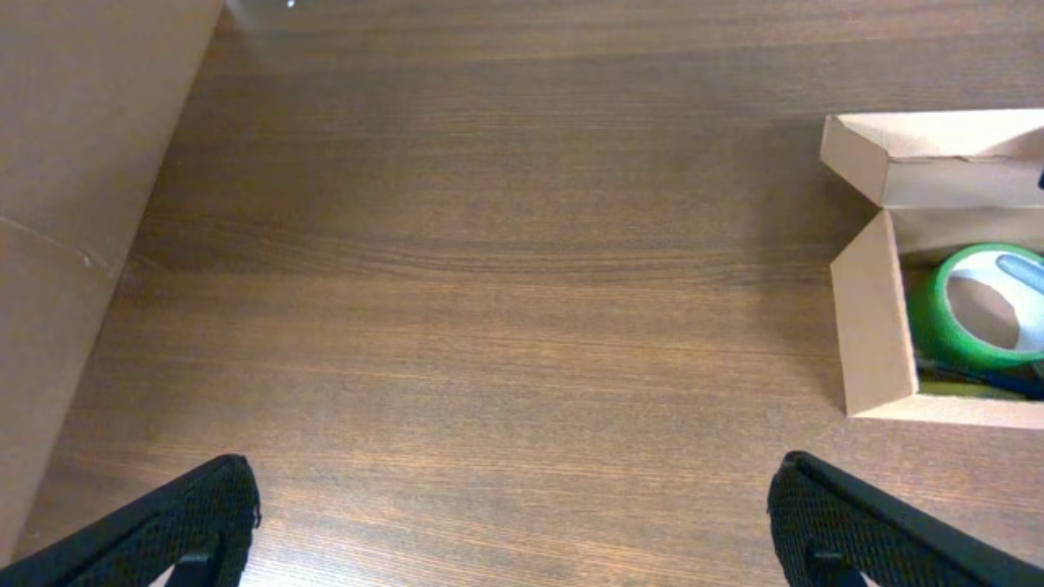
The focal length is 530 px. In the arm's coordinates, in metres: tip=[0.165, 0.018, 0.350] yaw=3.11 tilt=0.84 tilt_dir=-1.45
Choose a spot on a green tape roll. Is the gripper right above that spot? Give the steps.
Green tape roll: pixel (948, 343)
Going straight down, the gripper lands at: (594, 497)
Offset right in the image ≈ 0.267 m
Offset up in the image ≈ 0.108 m
Image right, in the arm's axes = (cos(yaw), sin(yaw)) = (cos(3.11), sin(3.11)) = (-1.000, 0.032)
Image up, in the arm's axes = (-sin(yaw), cos(yaw)) = (-0.032, -1.000)
Move = offset right · image right + offset up · image up = 0.267 · (-1.000, 0.032) + 0.108 · (-0.032, -1.000) = (-0.270, -0.099) m
New position = tip + move = (0.165, 0.018) + (-0.270, -0.099) = (-0.105, -0.081) m
Length of the move = √((-0.270)² + (-0.099)²) = 0.288 m
Lined up (within 0.02 m)? 0.288 ≥ 0.02, so no
